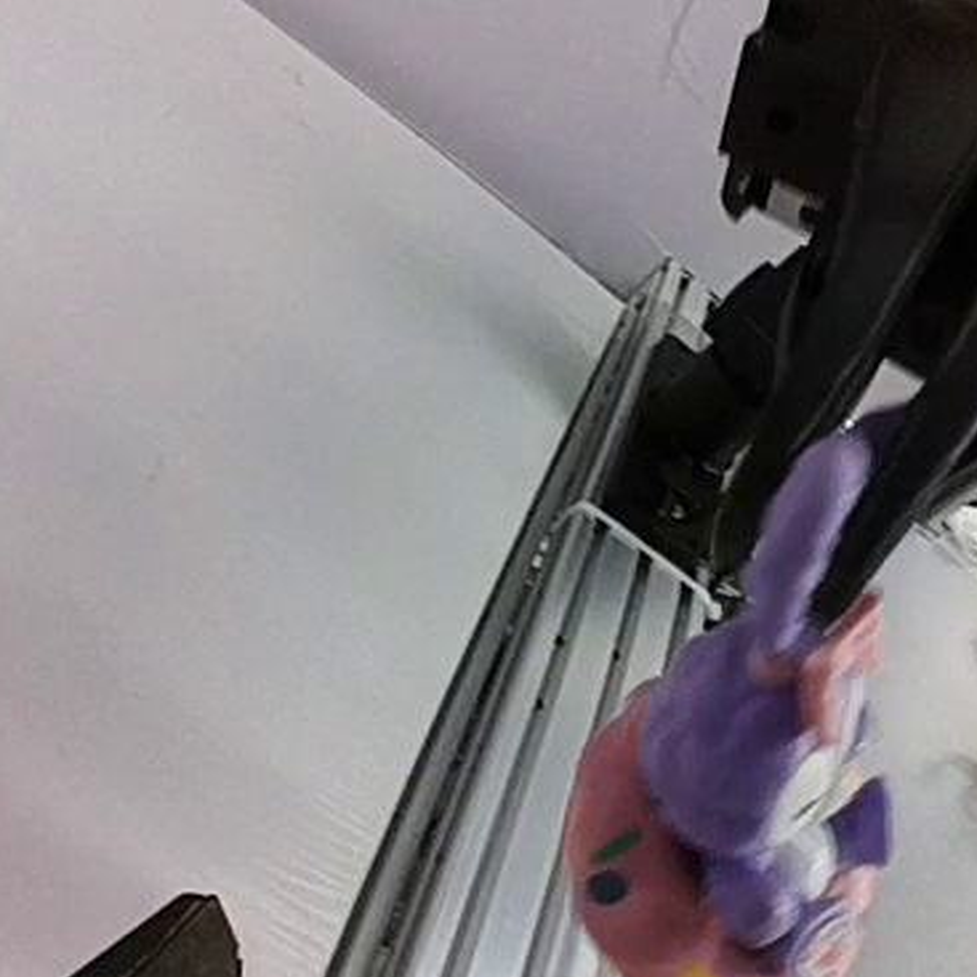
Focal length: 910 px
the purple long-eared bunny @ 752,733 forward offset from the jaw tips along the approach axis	2 cm
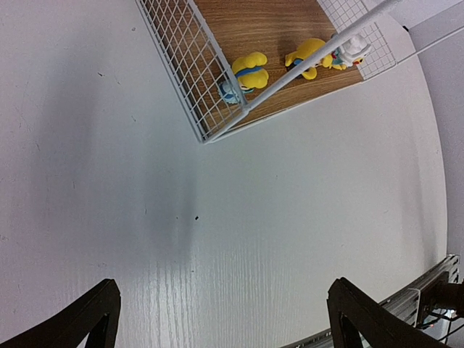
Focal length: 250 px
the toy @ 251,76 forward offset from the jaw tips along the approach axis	14 cm
